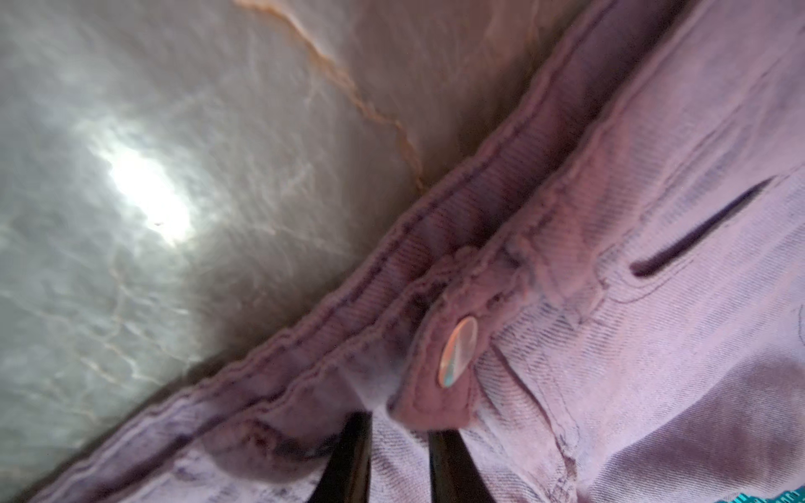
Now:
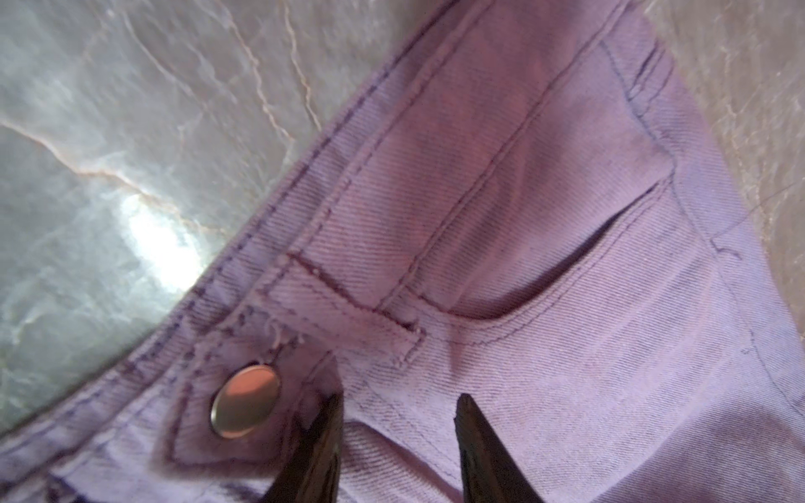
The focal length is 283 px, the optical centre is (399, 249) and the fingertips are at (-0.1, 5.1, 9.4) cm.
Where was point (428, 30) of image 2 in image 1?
out of view
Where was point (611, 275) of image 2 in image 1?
[736, 233]
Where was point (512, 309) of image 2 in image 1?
[662, 266]
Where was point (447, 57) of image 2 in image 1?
out of view
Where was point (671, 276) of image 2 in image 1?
[781, 237]
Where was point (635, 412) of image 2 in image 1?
[699, 363]
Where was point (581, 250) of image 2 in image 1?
[730, 206]
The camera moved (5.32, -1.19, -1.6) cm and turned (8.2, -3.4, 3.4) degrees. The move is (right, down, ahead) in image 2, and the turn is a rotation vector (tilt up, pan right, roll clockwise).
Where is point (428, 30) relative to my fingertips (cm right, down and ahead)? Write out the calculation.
Same point in image 1: out of view, so can't triangulate
Depth ≈ 8.2 cm
Right of the camera ≈ 0.8 cm
Down from the camera ≈ -5.9 cm
Offset = (right, down, depth) − fingertips = (0.8, -5.9, 8.2) − (-0.1, 5.1, 9.4) = (0.9, -11.0, -1.2) cm
Between the fingers? no
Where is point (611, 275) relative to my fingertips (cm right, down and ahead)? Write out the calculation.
Same point in image 1: (736, 233)
Lens distortion: small
Without the rotation = (736, 233) rotated by (-8.2, 3.4, -3.4) degrees = (778, 252)
Disparity in x = 778 − 611 = 167 px
Pixels from centre = 778 − 399 = 379 px
Depth = (focal length × move right − pixels from centre × move ahead) ÷ disparity = (283 × 5.32 − 379 × (-1.6)) ÷ 167 = (1505.56 − (-606.4)) ÷ 167 = 2111.96 ÷ 167 = 12.6 cm
Right of the camera = (x − centre x) × depth ÷ focal length = (611 − 399) × 12.6 ÷ 283 = 9.4 cm
Down from the camera = (y − centre y) × depth ÷ focal length = (275 − 249) × 12.6 ÷ 283 = 1.2 cm
Offset = (right, down, depth) − fingertips = (9.4, 1.2, 12.6) − (-0.1, 5.1, 9.4) = (9.5, -3.9, 3.2) cm
Between the fingers? no
